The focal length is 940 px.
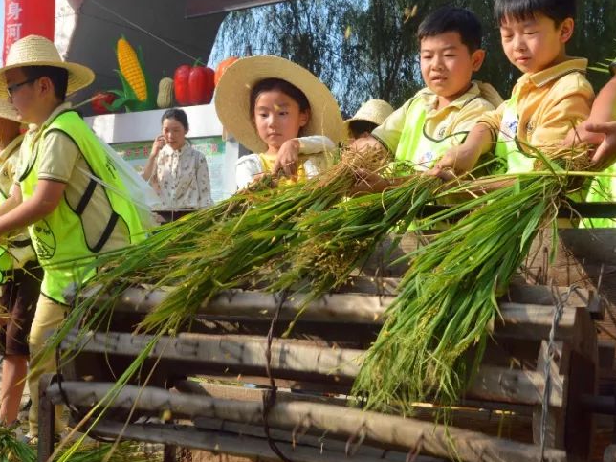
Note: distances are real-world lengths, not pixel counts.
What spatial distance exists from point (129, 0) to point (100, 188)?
22.3 ft

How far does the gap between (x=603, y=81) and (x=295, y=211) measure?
233 inches

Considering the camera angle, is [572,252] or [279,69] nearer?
[572,252]

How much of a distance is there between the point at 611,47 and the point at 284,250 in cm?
603

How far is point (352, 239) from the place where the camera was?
6.80ft

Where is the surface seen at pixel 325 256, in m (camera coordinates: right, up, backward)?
(0.04, -0.06, -2.06)

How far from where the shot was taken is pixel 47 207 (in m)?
3.78

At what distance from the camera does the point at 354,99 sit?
8.66 metres

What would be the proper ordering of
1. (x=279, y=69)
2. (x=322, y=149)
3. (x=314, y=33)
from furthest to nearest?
(x=314, y=33) → (x=279, y=69) → (x=322, y=149)

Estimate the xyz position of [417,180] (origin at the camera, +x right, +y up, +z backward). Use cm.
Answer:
(25, 12, -216)

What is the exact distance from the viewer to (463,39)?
10.8 feet

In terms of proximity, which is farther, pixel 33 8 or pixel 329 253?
pixel 33 8

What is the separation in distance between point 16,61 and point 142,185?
2.60 ft

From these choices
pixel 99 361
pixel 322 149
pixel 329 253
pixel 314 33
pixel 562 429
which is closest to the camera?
pixel 562 429

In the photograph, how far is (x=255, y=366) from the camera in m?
2.05

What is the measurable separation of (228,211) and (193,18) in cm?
905

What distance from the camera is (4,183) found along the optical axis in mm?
4543

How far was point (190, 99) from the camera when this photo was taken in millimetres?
9271

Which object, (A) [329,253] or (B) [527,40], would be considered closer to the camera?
(A) [329,253]

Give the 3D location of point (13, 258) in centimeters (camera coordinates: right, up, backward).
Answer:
(-137, -13, -432)

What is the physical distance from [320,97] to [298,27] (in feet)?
18.6

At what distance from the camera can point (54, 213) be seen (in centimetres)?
394

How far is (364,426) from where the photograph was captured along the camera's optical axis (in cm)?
186
